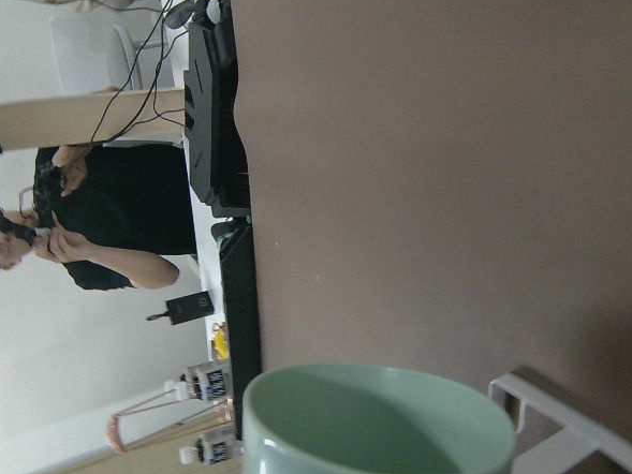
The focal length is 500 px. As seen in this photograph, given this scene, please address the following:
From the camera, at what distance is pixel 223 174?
2.274 feet

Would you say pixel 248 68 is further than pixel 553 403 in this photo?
Yes

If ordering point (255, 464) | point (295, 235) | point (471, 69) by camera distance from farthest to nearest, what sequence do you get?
point (295, 235) → point (471, 69) → point (255, 464)

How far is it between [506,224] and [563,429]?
12.2cm

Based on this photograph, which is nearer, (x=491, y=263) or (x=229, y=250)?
(x=491, y=263)

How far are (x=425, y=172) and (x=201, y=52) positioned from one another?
422mm

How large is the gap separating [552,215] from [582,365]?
0.286 feet

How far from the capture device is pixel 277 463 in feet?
0.401

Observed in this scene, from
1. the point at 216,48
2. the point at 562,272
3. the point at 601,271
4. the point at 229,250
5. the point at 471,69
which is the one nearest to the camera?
the point at 601,271

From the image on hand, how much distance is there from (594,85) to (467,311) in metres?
0.170

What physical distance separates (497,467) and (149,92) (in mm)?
1157

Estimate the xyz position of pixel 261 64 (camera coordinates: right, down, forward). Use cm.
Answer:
(-6.1, -19.1, 56.0)

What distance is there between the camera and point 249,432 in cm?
13.6

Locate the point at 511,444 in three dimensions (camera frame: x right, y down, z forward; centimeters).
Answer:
(5.4, 5.8, 13.6)

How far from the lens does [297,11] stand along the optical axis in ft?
1.534

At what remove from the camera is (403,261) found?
0.406 m

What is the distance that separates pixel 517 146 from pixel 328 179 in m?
0.223

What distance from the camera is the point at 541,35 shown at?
261 mm

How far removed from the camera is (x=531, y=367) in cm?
31.0

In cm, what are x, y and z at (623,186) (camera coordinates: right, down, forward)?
(14.9, -2.5, 23.9)

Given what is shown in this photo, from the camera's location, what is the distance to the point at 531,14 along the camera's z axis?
0.863 feet

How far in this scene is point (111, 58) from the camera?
2096 mm

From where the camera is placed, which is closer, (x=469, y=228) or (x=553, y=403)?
(x=553, y=403)
